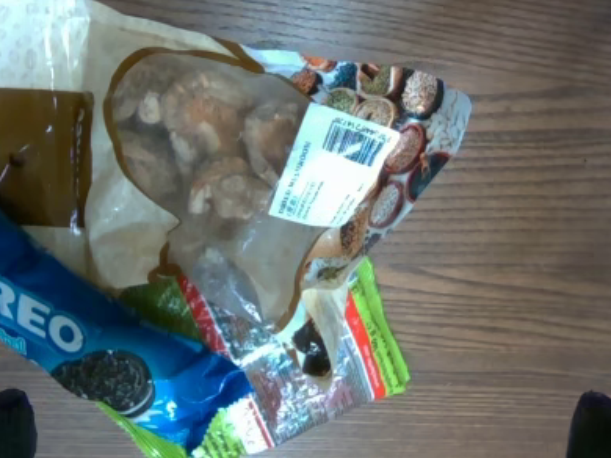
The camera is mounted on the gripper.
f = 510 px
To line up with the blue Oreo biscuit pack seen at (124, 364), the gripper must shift left.
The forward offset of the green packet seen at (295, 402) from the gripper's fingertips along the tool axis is 150 mm.
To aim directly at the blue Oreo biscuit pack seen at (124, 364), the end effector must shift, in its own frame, down.
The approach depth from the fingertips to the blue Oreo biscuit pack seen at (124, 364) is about 110 mm.
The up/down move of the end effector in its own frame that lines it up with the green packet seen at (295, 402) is 139 mm down.
